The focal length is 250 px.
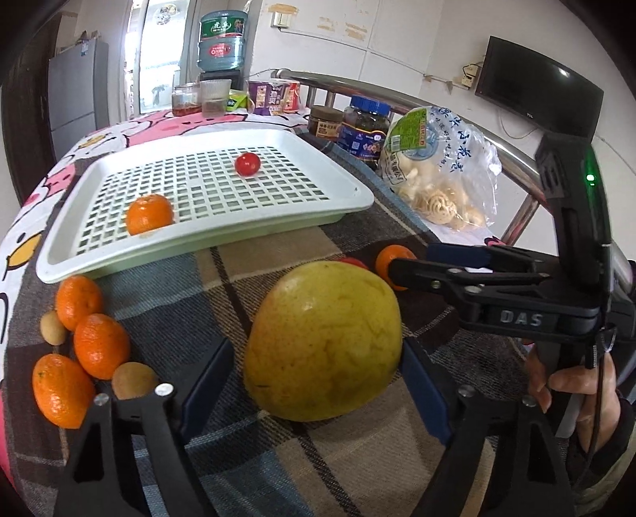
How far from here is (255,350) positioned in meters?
0.089

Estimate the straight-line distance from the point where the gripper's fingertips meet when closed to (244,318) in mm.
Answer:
50

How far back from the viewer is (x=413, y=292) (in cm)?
19.5

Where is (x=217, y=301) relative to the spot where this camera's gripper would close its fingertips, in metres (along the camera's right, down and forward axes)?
(-0.066, -0.016, 0.025)

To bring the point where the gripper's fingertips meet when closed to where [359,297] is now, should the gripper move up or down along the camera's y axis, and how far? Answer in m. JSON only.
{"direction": "up", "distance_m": 0.026}

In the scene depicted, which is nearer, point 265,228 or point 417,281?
point 417,281

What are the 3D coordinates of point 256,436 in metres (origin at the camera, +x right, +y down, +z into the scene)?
(-0.030, 0.083, 0.103)

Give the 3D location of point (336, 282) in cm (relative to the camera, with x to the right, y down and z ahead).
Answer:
(0.8, 0.3, 9.1)

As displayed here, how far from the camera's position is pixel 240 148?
32.6 cm

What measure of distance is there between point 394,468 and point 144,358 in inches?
6.28

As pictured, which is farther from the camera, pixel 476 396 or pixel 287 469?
pixel 287 469

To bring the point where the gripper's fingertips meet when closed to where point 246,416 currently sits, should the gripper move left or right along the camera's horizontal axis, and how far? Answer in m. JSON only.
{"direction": "left", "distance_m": 0.036}

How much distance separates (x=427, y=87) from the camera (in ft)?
4.008

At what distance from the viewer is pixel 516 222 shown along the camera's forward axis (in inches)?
12.74

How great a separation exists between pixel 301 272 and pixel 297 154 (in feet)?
0.898

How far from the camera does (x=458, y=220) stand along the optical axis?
274 mm

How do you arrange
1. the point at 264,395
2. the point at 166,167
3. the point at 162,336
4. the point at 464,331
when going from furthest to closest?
the point at 166,167
the point at 464,331
the point at 162,336
the point at 264,395

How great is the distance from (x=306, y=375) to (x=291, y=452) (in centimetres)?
6.0

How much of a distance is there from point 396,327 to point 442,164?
0.904 feet

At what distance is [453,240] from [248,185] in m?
0.255

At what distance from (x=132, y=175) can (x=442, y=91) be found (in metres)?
1.809

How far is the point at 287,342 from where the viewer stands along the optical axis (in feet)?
0.270

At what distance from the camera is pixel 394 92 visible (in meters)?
0.463

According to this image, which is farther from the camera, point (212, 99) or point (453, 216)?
point (212, 99)

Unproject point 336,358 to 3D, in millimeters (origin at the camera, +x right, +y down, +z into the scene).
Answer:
(8, 29, 80)

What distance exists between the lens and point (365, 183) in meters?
0.318

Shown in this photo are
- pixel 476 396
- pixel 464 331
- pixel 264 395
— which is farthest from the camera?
pixel 464 331
